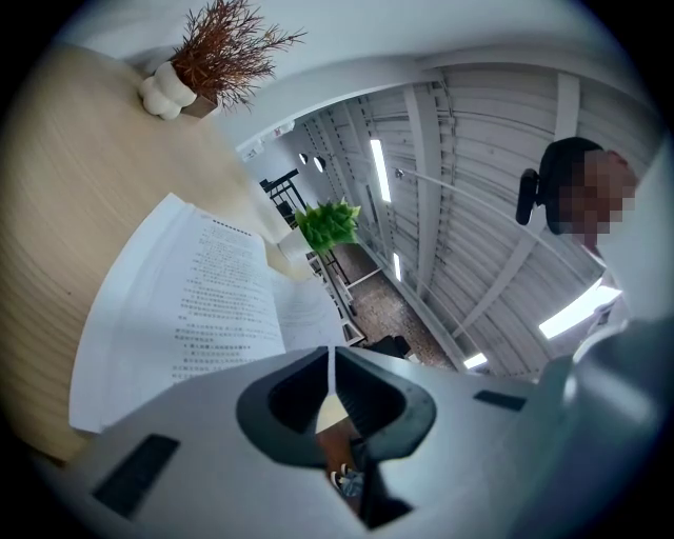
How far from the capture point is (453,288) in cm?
311.5

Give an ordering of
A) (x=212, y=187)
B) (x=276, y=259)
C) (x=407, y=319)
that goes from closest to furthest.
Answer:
(x=212, y=187)
(x=276, y=259)
(x=407, y=319)

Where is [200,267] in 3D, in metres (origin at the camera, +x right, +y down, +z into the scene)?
(-0.141, -0.001, 0.135)

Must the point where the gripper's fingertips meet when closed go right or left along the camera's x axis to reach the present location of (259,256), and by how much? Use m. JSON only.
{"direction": "left", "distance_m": 0.124}

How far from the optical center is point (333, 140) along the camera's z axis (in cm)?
403.6

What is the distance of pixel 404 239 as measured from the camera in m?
3.909

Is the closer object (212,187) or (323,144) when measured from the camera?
(212,187)

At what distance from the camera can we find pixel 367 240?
4762 millimetres

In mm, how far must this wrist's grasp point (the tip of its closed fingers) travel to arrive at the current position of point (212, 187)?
388

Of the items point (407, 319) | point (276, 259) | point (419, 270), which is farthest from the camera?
point (407, 319)

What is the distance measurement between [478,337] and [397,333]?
205.6cm

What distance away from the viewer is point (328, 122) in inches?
145.38

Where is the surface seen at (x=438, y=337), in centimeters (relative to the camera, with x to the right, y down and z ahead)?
(272.0, 184.9, 365.0)

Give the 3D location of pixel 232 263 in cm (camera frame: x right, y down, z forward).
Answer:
(-12.5, -0.6, 16.9)

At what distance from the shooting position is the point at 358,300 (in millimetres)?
4506

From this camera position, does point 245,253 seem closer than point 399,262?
Yes

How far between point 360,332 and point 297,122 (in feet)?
18.913

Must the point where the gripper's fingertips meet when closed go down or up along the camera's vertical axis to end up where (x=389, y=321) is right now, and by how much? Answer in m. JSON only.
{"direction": "down", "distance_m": 1.431}

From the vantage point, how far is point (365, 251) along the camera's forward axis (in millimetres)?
4743

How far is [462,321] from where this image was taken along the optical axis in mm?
3058

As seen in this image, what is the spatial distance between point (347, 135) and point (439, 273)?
4317mm

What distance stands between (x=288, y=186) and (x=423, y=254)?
11.078 ft

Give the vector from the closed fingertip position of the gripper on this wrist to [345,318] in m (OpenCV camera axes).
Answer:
(0.081, 0.451, 1.453)

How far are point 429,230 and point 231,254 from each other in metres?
3.171

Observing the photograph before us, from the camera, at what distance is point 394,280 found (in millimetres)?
4518

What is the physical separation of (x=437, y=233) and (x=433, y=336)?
111.57 inches

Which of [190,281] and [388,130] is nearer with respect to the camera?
[190,281]
